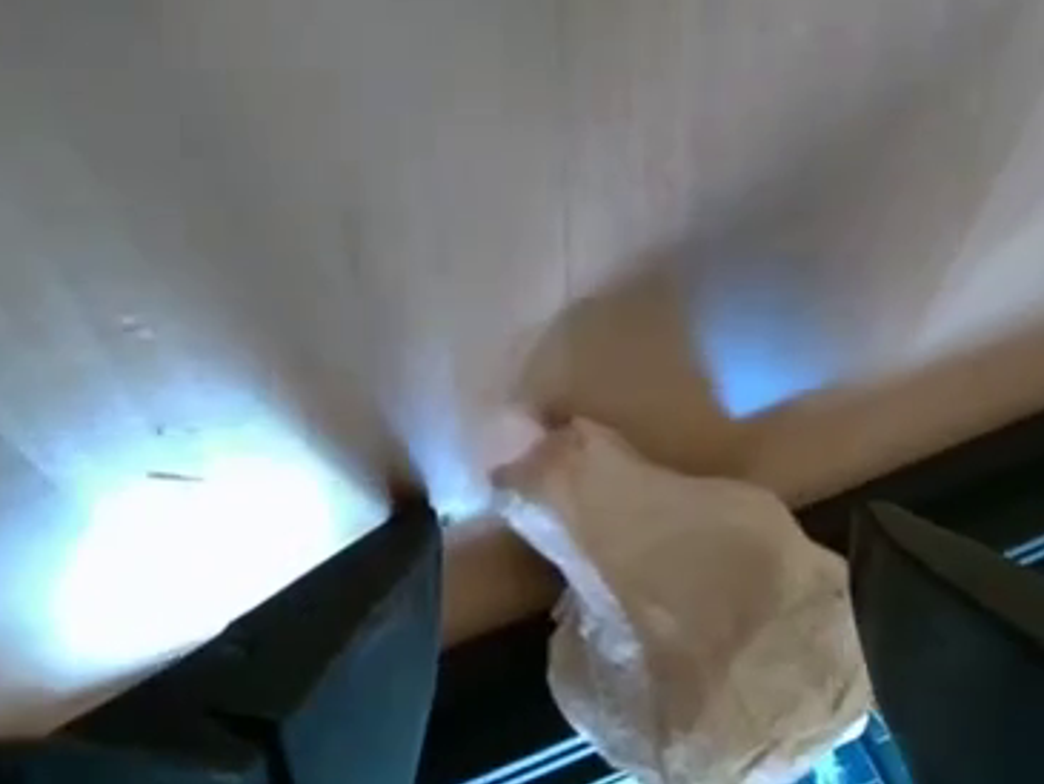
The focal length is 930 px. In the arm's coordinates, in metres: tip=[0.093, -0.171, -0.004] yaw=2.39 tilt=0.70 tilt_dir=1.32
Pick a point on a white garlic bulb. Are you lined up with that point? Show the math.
White garlic bulb: at (693, 636)
Spot straight below the gripper: (633, 553)
Error right in the image ~ 0.003 m
Error up in the image ~ 0.000 m
Image right, in the arm's axes = (cos(yaw), sin(yaw)) = (cos(2.39), sin(2.39)) = (-0.731, 0.683)
Image up, in the arm's axes = (-sin(yaw), cos(yaw)) = (-0.683, -0.731)
Move = error right * image right + error up * image up = 0.003 * (-0.731, 0.683) + 0.000 * (-0.683, -0.731) = (-0.002, 0.002) m
Target = tip + move = (0.093, -0.171) + (-0.002, 0.002) = (0.091, -0.169) m
Distance to move = sqrt((-0.002)**2 + 0.002**2) = 0.003 m
Lined up (within 0.02 m)? 0.003 < 0.02, so yes
